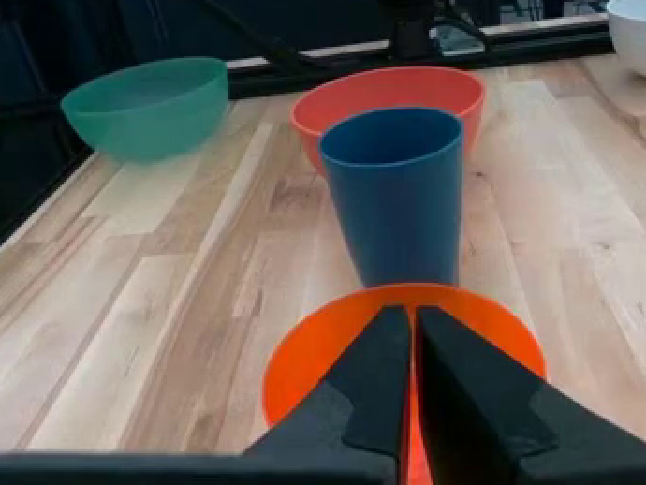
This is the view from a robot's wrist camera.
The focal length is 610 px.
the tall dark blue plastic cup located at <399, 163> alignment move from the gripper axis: Right 0.013 m and down 0.020 m
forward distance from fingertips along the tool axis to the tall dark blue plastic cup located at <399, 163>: 0.190 m
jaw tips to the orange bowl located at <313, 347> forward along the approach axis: 0.155 m
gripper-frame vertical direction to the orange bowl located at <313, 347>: Down
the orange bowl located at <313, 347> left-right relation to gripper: Left
